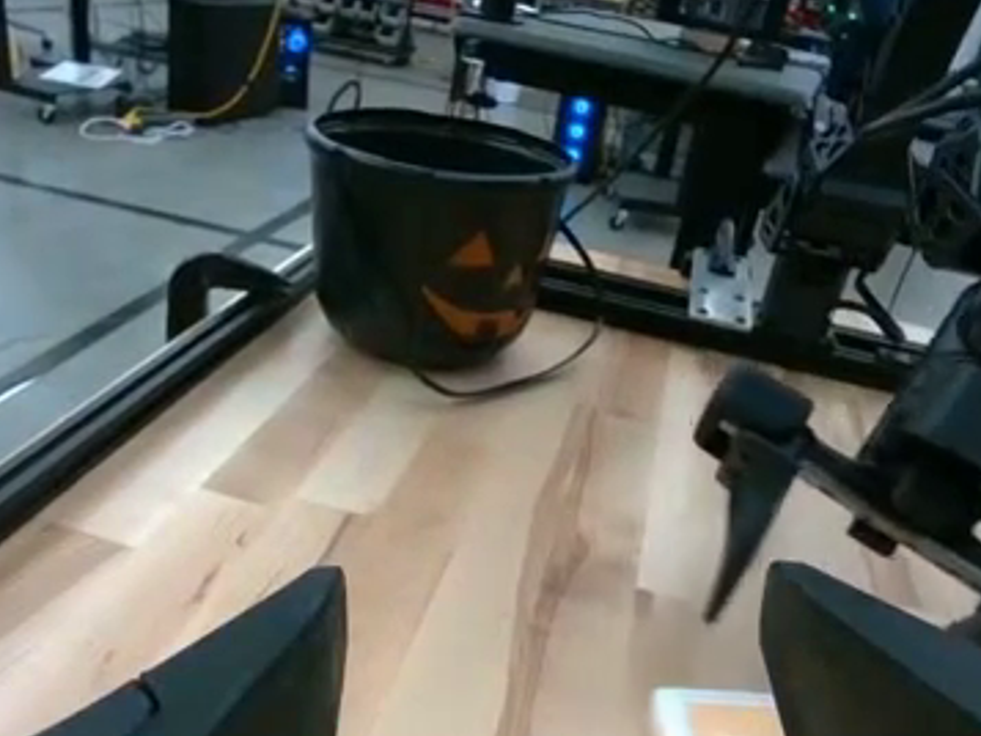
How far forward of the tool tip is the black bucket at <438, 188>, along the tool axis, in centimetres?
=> About 42.6 cm.
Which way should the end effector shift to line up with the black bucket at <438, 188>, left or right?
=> My answer: left.
